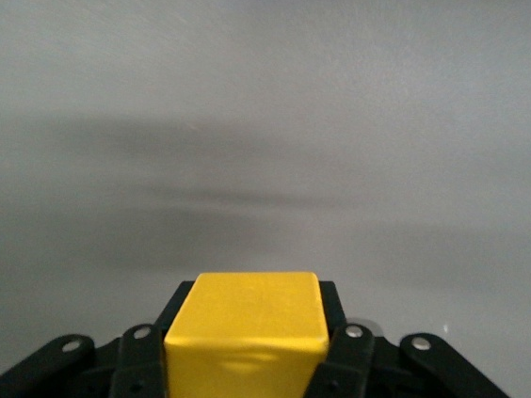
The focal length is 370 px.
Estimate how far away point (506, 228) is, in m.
0.306
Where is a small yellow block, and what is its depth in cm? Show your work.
Location: (247, 337)
Endpoints: (165, 336), (328, 336)
Size in the image = 328 - 165 = 163 px
True size ~ 4.6 cm
Distance = focal length * true size / size in the image = 370 * 4.6 / 163 = 10.4 cm
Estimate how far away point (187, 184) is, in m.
0.298
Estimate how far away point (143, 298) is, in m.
0.328
